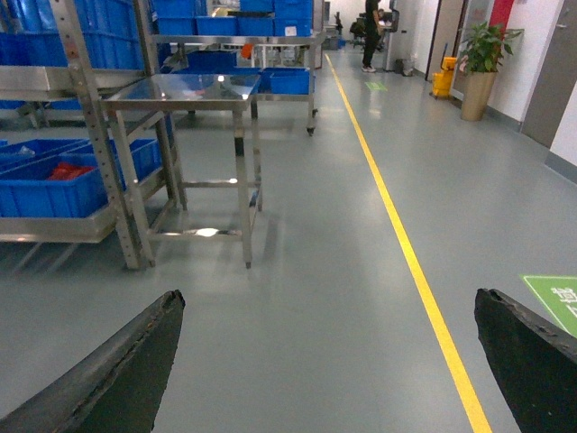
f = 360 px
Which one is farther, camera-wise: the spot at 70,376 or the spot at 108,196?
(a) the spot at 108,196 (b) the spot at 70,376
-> (a)
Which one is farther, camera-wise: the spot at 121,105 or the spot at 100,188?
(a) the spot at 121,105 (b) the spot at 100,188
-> (b)
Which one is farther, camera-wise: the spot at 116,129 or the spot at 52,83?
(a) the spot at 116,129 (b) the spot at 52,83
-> (a)
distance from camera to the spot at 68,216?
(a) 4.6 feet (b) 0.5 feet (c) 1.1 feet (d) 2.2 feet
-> (a)
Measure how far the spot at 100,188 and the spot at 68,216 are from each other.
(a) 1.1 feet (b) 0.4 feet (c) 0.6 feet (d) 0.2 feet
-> (c)
